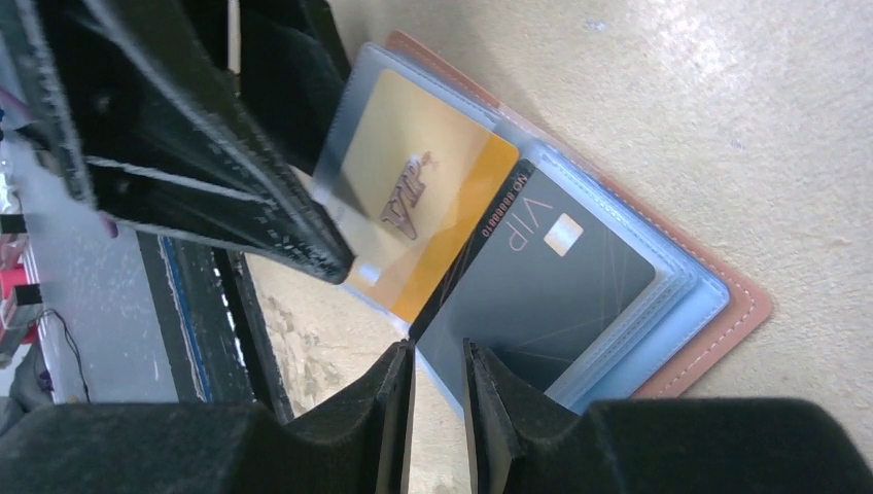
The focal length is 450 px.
Does the hand's line of travel pass the dark grey card near (556,275) at a distance of 30 mm or less?
no
sideways offset the brown-pink leather card holder near (743,314) vs gripper
I need it in mm. Leave out the unit. Positive means right.
+84
my fingertips and the tan-gold credit card near (428,164), less than 43 mm apart?
no
How much approach distance remains between the fingertips and the dark grey card near (556,275)? I need it in mm. Leave out the unit.
12
